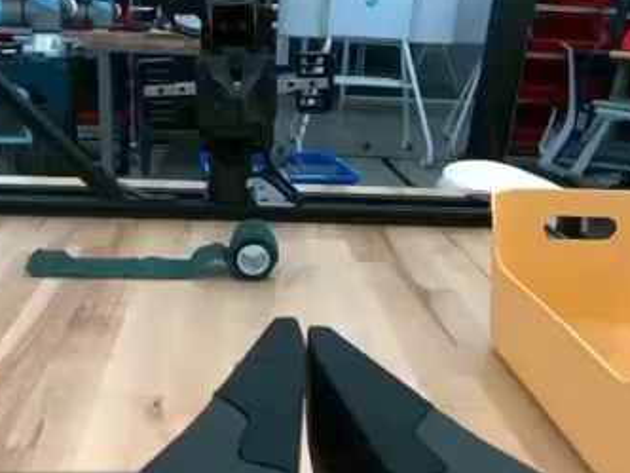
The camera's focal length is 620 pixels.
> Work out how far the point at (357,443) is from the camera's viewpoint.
72 mm
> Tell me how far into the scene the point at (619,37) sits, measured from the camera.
4023 mm
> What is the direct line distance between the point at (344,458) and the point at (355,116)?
5115 mm
